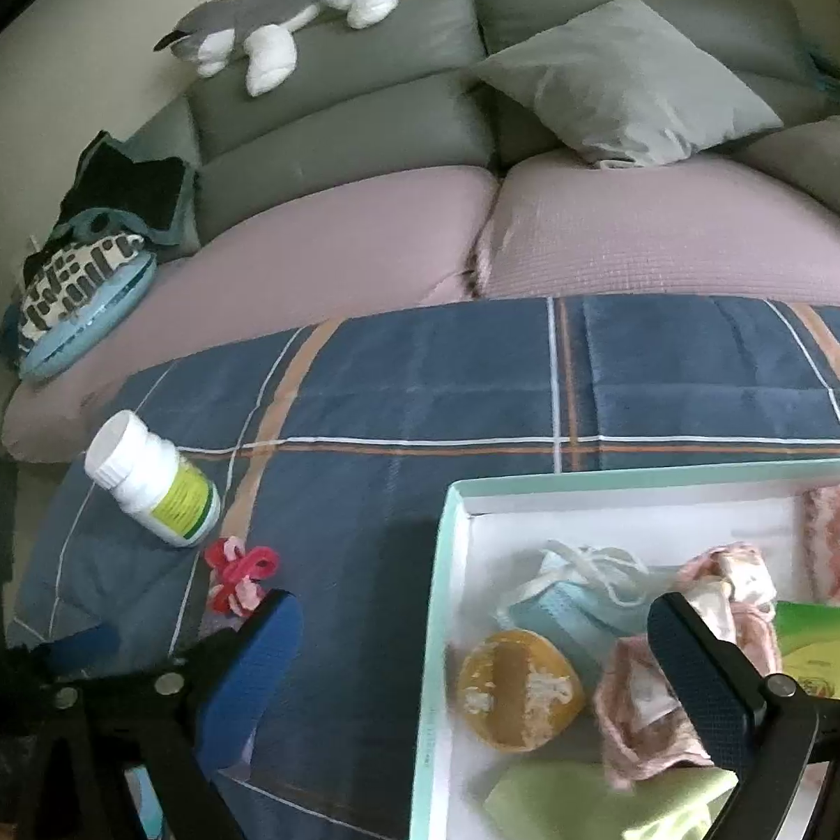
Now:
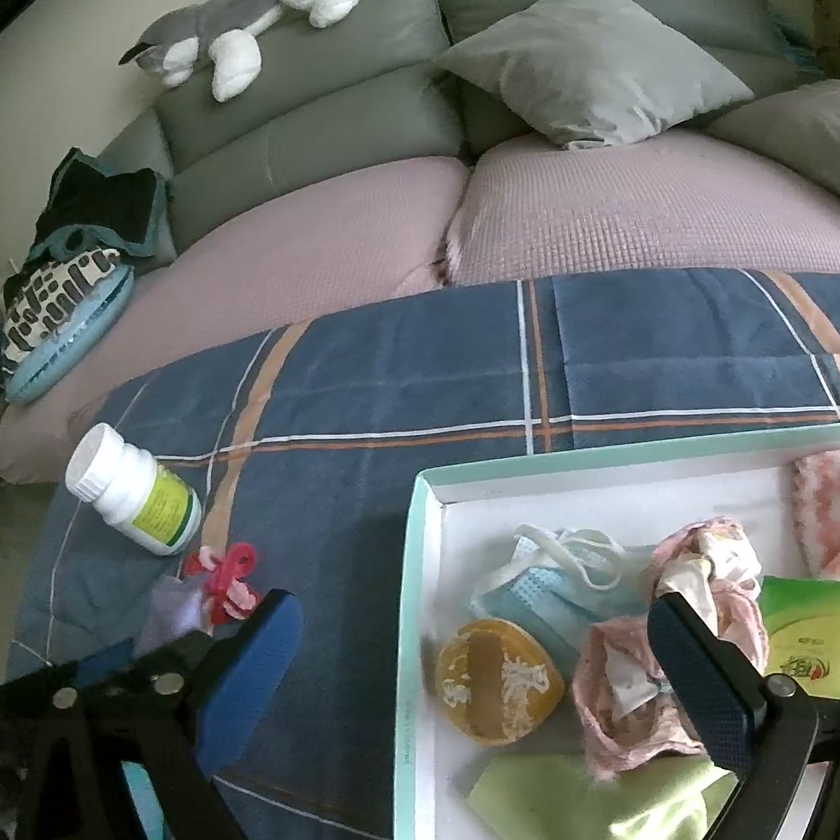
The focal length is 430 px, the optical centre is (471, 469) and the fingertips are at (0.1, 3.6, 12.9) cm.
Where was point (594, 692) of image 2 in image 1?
[615, 704]
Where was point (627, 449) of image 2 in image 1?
[653, 472]
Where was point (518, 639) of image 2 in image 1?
[545, 651]
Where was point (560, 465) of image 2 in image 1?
[588, 484]
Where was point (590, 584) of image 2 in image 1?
[616, 601]
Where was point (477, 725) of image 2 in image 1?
[498, 732]
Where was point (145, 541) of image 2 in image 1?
[162, 532]
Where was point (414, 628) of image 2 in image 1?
[440, 635]
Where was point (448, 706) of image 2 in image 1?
[469, 713]
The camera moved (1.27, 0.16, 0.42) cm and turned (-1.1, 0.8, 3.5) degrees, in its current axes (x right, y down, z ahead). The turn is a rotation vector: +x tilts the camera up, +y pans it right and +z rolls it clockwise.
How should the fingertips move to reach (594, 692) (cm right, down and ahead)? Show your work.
Same point in image 1: (615, 704)
Lens distortion: too large to triangulate
Estimated depth: about 12.7 cm
Right of the camera: about 4.2 cm
Down from the camera: about 7.5 cm
Offset = (right, down, depth) - fingertips = (4.2, 7.5, 12.7) - (0.1, 3.6, 12.9) = (4.1, 3.9, -0.2) cm
Is that point where the fingertips would close? no
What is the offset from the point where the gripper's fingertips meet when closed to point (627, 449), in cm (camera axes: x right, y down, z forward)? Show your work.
Same point in image 1: (653, 472)
Lens distortion: too large to triangulate
Estimated depth: about 18.3 cm
Right of the camera: about 7.0 cm
Down from the camera: about -0.9 cm
Offset = (right, down, depth) - fingertips = (7.0, -0.9, 18.3) - (0.1, 3.6, 12.9) = (6.9, -4.5, 5.4) cm
Is that point where the fingertips would close? no
